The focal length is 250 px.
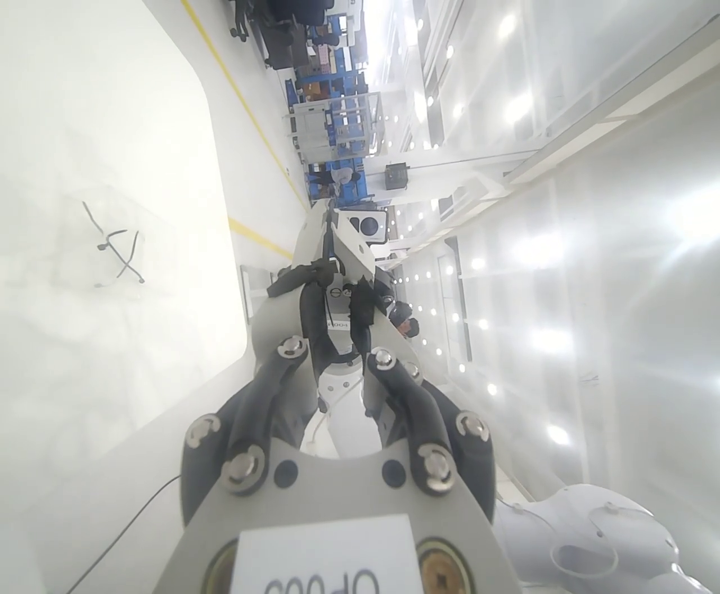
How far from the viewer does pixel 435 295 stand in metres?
7.059

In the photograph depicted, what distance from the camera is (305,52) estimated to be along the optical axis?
352.8cm

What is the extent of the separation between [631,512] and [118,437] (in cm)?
65.4

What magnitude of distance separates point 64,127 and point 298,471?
1.262ft

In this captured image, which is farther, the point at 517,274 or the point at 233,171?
the point at 517,274

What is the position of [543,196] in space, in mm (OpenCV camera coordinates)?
(3386, -1695, 4315)

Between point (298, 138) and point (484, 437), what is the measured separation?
570.4 centimetres

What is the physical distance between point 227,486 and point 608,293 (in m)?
5.043

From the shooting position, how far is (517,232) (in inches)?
186.69

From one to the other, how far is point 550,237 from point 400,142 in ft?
12.684

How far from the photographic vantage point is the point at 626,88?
304.3 centimetres

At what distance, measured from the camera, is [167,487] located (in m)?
1.112

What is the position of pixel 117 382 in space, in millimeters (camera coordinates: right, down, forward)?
(-246, 94, 270)

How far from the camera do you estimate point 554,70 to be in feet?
12.186

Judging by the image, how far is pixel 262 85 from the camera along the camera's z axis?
3.262 m

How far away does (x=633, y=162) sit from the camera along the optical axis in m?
3.269

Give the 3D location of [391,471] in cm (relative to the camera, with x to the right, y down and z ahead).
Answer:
(1.1, 4.3, 6.1)

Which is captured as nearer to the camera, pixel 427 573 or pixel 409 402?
pixel 427 573

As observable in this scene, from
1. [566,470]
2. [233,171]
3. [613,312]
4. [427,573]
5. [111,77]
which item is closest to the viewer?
[427,573]

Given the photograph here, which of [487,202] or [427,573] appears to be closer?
[427,573]

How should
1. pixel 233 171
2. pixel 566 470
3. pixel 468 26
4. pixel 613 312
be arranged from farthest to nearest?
pixel 468 26
pixel 566 470
pixel 613 312
pixel 233 171

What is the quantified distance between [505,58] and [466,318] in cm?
498.1

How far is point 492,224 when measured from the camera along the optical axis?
17.296 feet
